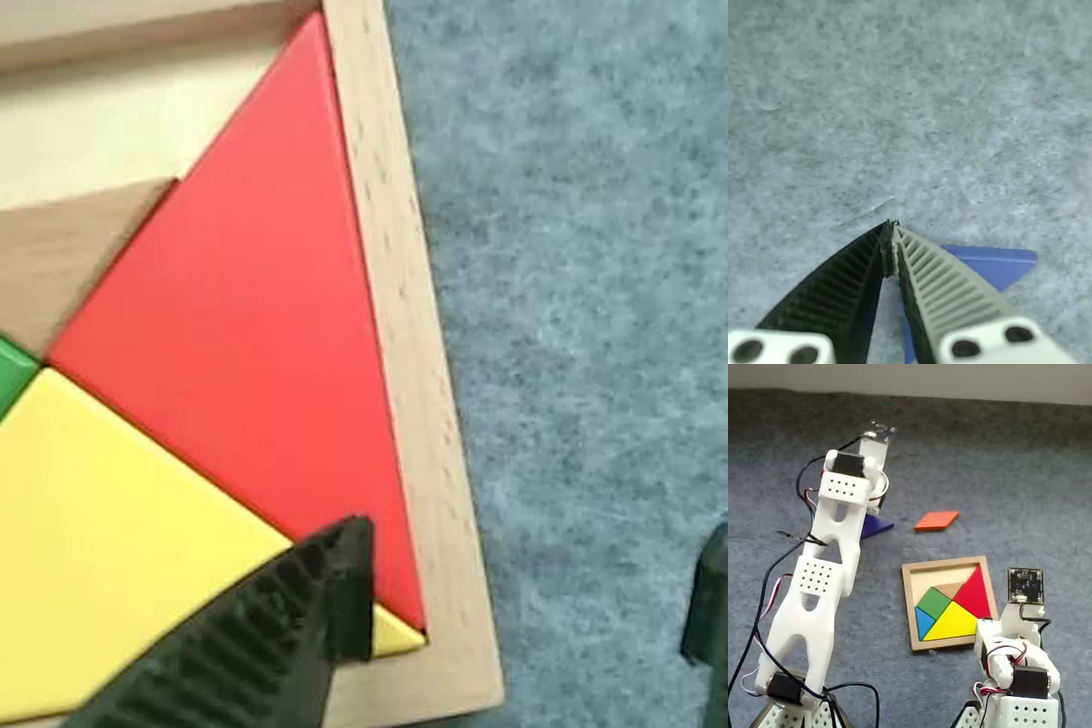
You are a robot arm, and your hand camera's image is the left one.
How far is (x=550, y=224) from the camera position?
0.145 meters

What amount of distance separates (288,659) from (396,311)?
0.057 m

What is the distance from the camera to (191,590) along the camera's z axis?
13.1 centimetres

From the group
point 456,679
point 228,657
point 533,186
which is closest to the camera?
point 228,657

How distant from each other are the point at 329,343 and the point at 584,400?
0.042m

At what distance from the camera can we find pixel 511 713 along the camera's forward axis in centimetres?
13.3

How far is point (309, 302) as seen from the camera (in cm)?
13.6

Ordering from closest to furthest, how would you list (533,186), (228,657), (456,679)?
(228,657) < (456,679) < (533,186)

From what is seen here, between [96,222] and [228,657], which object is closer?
[228,657]

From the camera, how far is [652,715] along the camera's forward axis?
131 mm

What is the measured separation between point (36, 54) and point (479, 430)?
3.69 inches

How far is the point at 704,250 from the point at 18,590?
11.7cm

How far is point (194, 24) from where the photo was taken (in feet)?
0.486

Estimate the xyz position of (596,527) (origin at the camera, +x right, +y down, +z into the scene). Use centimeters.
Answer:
(3.6, 2.5, 13.7)

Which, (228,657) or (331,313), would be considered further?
(331,313)

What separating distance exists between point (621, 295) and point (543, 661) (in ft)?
0.193

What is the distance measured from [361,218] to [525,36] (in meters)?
0.046

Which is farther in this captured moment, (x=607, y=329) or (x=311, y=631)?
(x=607, y=329)

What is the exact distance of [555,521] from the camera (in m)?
0.137

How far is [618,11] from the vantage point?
15.1 cm

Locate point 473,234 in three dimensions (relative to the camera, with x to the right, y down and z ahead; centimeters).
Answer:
(1.8, -2.1, 14.6)

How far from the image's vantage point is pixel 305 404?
13.4 cm

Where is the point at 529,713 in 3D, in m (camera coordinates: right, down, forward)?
(0.025, 0.053, 0.133)
